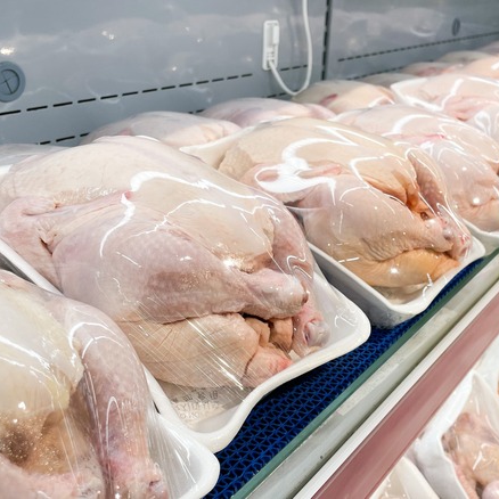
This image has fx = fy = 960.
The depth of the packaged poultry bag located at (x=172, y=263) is 515 mm.
